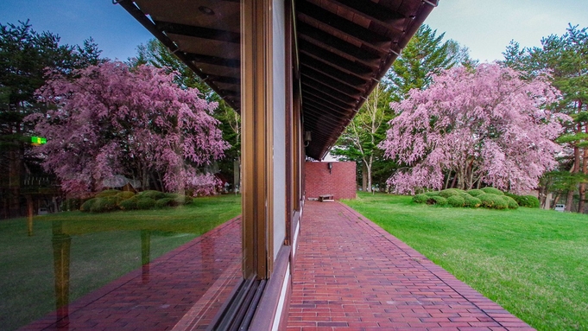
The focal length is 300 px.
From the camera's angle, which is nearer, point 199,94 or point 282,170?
point 199,94

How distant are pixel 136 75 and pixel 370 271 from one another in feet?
11.8

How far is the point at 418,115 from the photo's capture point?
1551 cm

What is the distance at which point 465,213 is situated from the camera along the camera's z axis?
982 cm

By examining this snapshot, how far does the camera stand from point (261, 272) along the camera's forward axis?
145 cm

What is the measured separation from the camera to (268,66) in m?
1.41

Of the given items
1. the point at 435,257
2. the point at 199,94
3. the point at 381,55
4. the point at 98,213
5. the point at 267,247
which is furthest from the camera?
the point at 435,257

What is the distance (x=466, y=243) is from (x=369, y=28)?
4.79 meters

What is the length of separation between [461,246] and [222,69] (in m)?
5.55

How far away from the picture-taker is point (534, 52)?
19281 millimetres

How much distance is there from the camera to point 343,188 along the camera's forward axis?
50.0ft

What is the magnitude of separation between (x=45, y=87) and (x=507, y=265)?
5.34 meters

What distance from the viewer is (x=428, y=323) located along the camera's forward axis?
248 cm

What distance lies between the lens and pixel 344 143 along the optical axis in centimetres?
2586

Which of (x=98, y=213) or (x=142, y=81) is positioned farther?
(x=142, y=81)

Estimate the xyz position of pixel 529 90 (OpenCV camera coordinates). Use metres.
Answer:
(10.68, -3.40, 13.82)

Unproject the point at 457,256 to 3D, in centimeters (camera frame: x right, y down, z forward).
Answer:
(252, 140, 471)

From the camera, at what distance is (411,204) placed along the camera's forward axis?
1302cm

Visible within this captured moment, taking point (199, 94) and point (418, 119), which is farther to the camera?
point (418, 119)

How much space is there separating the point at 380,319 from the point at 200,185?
219 cm

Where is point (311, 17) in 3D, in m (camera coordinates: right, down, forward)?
(0.16, -1.37, 2.84)

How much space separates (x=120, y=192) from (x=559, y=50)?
25.1 metres

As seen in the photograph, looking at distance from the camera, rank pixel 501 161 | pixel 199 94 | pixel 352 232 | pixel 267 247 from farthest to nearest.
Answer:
pixel 501 161, pixel 352 232, pixel 267 247, pixel 199 94
